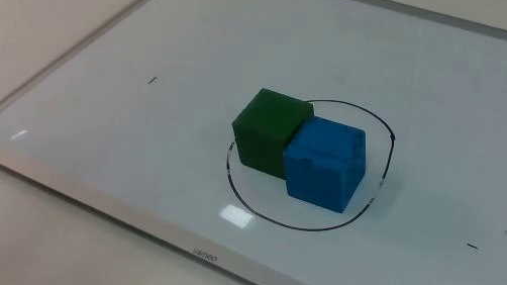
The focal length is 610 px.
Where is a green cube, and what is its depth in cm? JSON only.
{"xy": [273, 118], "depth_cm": 49.5}
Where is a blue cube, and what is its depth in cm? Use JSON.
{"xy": [324, 159], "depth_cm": 46.2}
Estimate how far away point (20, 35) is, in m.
0.680
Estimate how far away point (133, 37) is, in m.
0.668
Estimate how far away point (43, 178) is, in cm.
53.3
